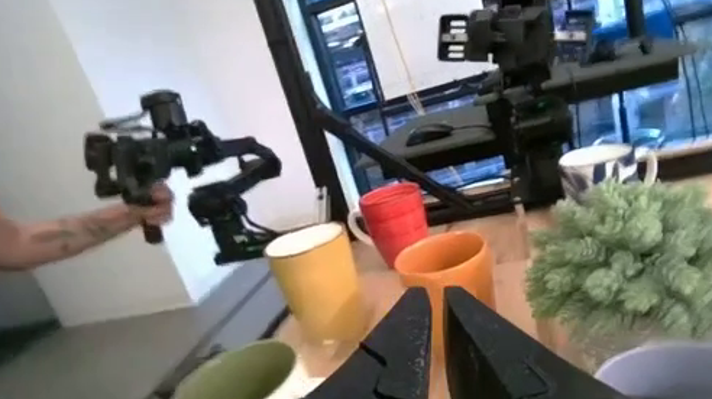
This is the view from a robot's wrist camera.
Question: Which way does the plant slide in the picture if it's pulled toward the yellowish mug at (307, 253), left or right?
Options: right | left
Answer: left

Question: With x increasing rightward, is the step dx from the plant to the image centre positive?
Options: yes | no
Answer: no

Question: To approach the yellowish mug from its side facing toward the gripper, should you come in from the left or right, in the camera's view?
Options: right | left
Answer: right

